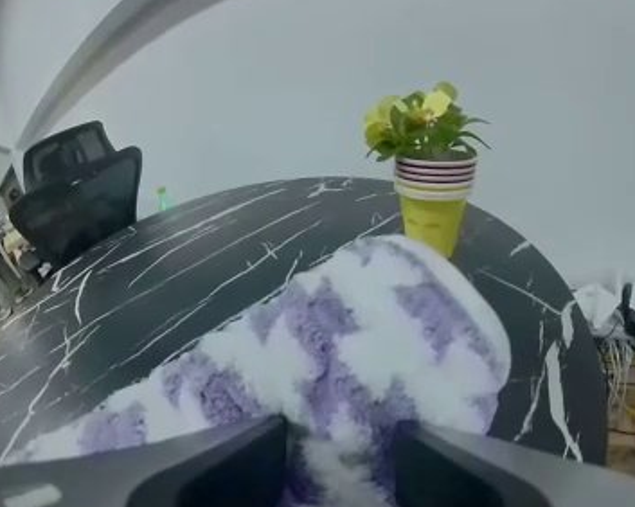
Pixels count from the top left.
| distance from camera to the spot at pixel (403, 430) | 2.9 in |
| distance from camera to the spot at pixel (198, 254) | 14.5 in |
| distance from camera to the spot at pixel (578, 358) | 5.3 in |
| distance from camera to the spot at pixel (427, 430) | 2.8 in |
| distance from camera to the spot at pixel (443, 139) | 8.1 in |
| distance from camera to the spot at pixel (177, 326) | 9.4 in |
